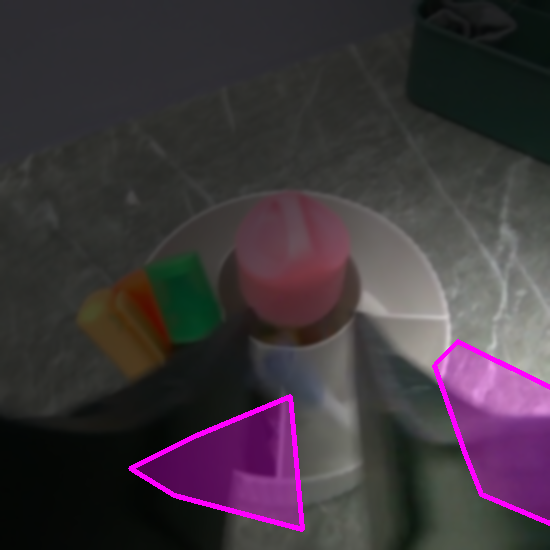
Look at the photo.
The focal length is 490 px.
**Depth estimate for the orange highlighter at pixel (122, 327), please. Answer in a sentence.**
The camera sees the orange highlighter at pixel (122, 327) at a depth of 18.9 cm.

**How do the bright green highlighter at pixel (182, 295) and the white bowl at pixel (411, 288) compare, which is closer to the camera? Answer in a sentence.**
Checking the bright green highlighter at pixel (182, 295) against the white bowl at pixel (411, 288), the one with less depth is the bright green highlighter.

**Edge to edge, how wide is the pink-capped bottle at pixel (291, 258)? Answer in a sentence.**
The real-world width of the pink-capped bottle at pixel (291, 258) is close to 4.0 cm.

